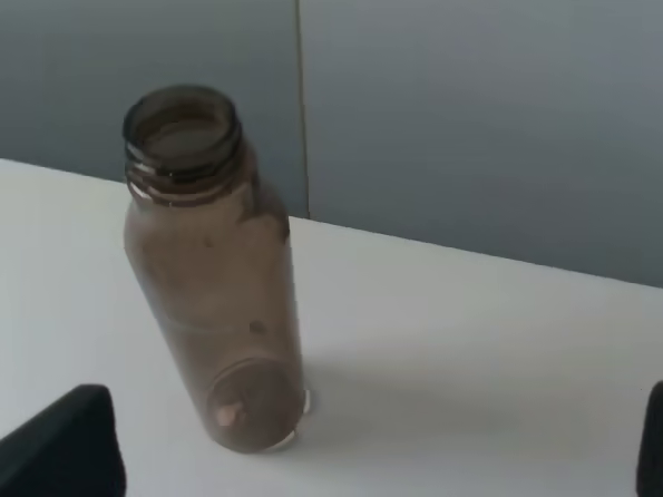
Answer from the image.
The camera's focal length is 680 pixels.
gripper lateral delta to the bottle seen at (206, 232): Left: 5.6cm.
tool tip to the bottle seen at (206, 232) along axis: 14.1cm.
